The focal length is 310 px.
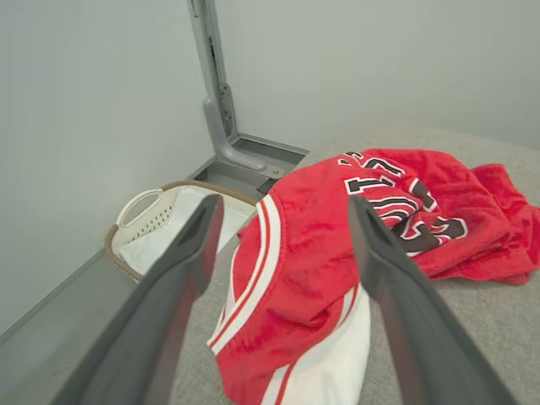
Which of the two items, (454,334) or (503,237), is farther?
(503,237)

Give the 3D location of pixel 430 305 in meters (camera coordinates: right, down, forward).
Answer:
(0.035, 0.022, 0.066)

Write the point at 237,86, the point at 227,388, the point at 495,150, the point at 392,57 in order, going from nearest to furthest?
the point at 227,388 < the point at 495,150 < the point at 392,57 < the point at 237,86

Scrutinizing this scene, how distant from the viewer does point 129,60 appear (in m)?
0.572

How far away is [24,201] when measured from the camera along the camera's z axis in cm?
49.0

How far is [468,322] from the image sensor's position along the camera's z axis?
0.207 metres

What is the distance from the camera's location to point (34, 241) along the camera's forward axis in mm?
523

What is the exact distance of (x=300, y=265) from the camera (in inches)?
7.98

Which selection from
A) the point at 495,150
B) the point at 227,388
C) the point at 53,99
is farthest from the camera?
the point at 53,99

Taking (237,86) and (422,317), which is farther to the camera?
(237,86)

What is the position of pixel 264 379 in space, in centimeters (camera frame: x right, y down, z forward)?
(-0.3, 10.2, 18.0)

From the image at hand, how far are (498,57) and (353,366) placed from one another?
60.3cm

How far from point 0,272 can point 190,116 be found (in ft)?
1.574

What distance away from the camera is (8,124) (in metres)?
0.439

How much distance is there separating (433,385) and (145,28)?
69.4 cm

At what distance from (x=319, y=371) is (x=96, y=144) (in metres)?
0.558

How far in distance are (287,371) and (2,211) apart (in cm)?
51.2

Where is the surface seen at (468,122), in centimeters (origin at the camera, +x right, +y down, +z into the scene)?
(40.5, -16.3, 60.8)

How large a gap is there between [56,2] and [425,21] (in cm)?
61.8

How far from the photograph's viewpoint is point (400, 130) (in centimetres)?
43.1

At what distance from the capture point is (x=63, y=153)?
1.704 ft

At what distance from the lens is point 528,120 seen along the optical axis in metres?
0.551

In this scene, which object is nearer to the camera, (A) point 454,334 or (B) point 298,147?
(A) point 454,334
